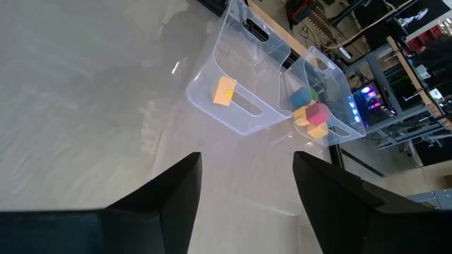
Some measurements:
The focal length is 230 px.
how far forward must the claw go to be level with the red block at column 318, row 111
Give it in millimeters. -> About 313 mm
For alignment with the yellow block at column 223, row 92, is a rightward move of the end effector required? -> No
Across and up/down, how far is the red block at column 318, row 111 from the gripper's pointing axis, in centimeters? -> Right: 16.3 cm, down: 6.6 cm
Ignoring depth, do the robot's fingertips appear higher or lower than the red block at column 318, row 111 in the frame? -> Lower
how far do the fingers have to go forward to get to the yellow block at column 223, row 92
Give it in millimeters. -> About 196 mm
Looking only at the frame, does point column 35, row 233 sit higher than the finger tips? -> No
